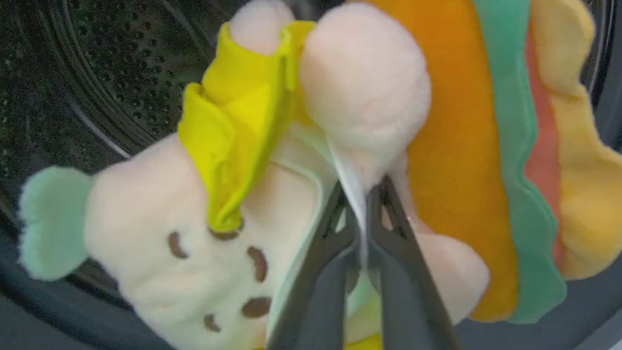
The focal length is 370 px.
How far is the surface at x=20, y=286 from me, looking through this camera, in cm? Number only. 17.7
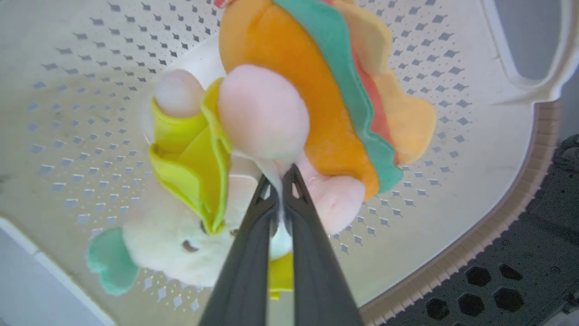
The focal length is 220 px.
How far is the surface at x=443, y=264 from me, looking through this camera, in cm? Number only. 13.3
